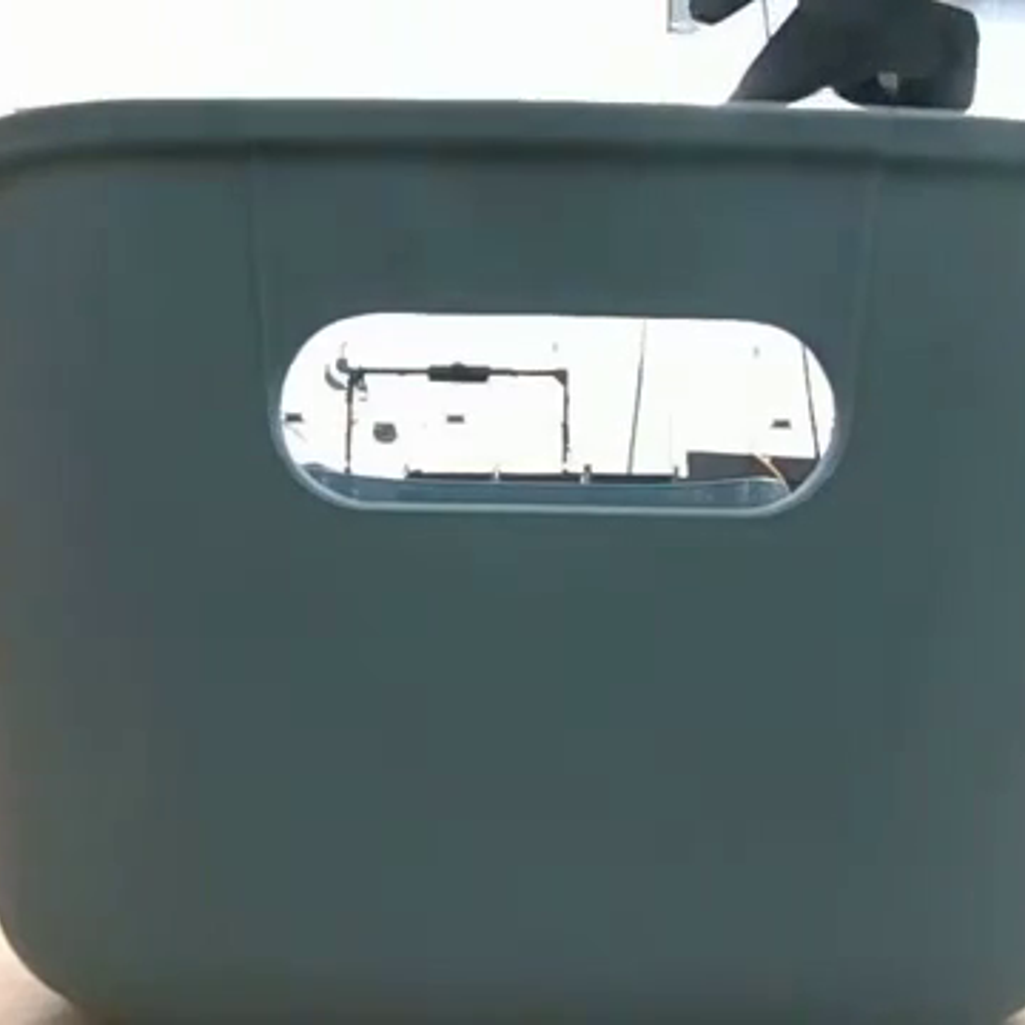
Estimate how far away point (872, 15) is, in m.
0.318
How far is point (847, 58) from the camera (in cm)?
31.6
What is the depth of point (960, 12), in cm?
34.0
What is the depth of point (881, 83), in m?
0.379
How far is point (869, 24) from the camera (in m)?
0.317
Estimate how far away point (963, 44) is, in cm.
33.6
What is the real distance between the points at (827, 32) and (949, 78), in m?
0.058
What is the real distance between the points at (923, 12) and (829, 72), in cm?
3.5
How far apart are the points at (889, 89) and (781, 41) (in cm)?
7.8
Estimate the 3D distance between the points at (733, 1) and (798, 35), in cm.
5.5
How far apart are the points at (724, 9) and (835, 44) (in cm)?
5.7
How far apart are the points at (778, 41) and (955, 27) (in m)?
0.074
